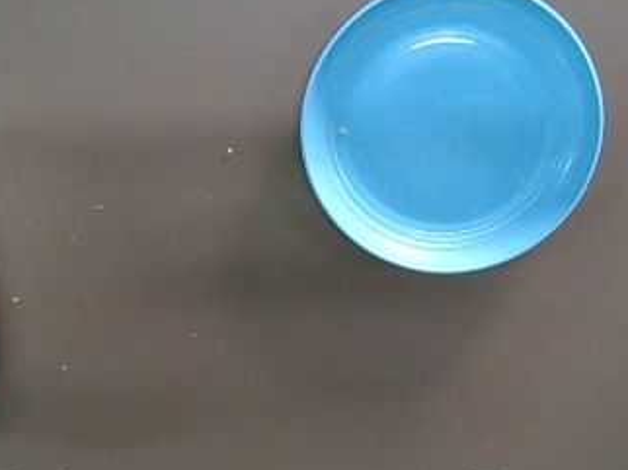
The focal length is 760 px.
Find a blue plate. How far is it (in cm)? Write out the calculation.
Location: (453, 121)
Edge pixels: (301, 124), (603, 124)
Apparent size = 603 - 301 = 302 px
Physical size ~ 19.8 cm
Distance = focal length * physical size / apparent size = 760 * 19.8 / 302 = 49.8 cm
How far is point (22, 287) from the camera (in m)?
0.563
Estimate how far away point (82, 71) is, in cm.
51.9
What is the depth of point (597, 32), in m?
0.502
